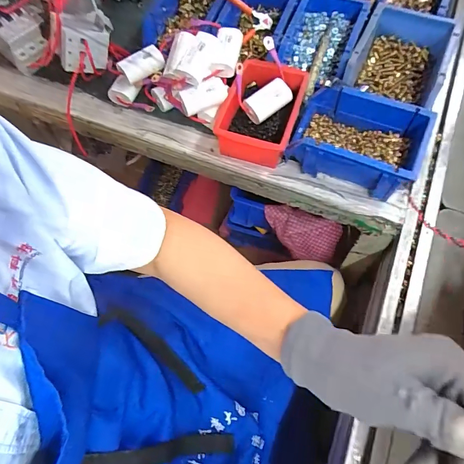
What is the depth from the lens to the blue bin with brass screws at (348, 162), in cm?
48.1
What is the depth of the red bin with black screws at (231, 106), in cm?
52.8
